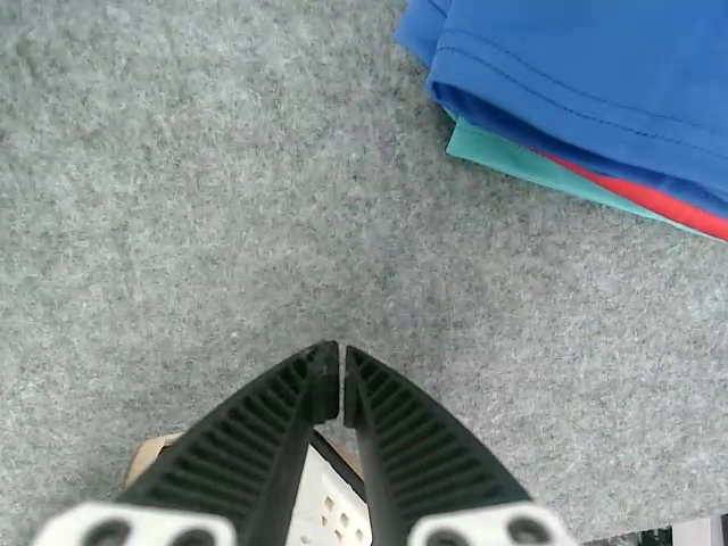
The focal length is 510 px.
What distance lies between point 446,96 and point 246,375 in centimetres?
14.7

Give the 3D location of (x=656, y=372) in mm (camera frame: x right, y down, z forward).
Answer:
(137, 48, 251)

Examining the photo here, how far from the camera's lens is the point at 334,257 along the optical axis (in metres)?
0.226

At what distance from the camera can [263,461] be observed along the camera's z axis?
0.090 m

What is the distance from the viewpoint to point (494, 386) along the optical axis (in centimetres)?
24.4

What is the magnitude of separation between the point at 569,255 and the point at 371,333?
3.84 inches

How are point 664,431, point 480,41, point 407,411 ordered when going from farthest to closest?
point 664,431, point 480,41, point 407,411

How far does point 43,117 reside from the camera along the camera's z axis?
0.204 metres

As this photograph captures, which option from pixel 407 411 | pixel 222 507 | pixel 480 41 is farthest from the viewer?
pixel 480 41

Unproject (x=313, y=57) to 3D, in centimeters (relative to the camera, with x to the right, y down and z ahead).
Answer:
(-2.5, -8.8, 20.9)

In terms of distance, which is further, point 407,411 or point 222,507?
point 407,411

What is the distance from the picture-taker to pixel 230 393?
0.764 feet

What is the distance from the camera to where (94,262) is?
0.712 feet

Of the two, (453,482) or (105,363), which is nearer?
(453,482)

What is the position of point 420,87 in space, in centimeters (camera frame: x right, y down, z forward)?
(1.9, -7.8, 21.5)

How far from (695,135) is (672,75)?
0.021 meters

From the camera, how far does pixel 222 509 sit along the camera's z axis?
0.259ft

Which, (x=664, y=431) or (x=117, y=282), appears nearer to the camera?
(x=117, y=282)

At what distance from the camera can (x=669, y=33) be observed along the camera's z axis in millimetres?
163

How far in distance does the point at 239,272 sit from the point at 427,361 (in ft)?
0.309

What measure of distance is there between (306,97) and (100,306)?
0.125 metres

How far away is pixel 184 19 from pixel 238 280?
0.106 metres

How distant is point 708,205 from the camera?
16.8 cm
